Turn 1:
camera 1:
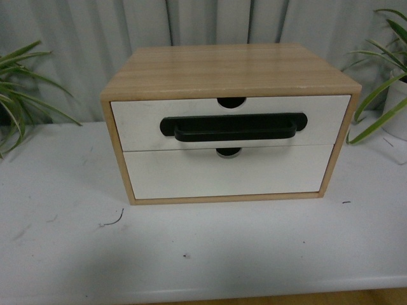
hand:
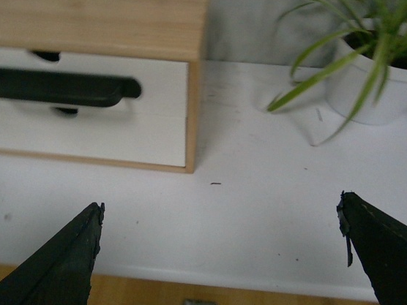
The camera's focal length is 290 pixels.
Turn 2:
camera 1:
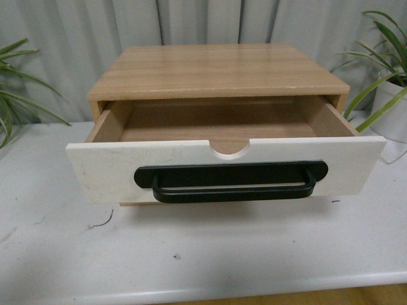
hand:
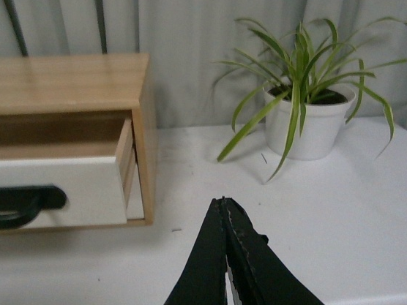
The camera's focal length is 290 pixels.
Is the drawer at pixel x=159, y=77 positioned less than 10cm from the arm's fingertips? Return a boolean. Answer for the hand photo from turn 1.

false

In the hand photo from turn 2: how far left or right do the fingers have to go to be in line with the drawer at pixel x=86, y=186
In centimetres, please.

left: 10.1cm

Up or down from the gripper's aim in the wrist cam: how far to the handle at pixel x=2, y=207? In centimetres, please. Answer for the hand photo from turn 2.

down: 11.3cm

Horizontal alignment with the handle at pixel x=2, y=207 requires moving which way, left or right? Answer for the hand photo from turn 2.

left

